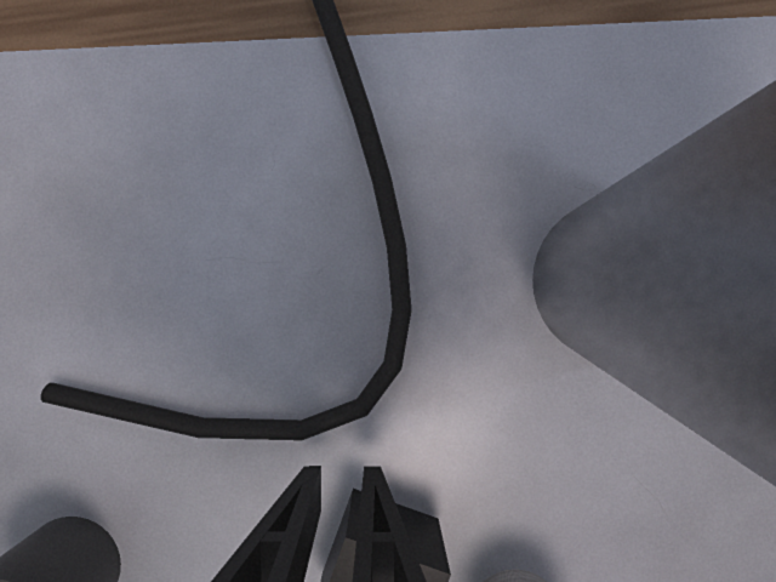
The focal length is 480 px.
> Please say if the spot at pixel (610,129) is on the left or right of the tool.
right
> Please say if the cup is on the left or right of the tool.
right
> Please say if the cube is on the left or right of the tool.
right
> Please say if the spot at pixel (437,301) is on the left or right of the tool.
right
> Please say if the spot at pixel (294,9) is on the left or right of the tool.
left
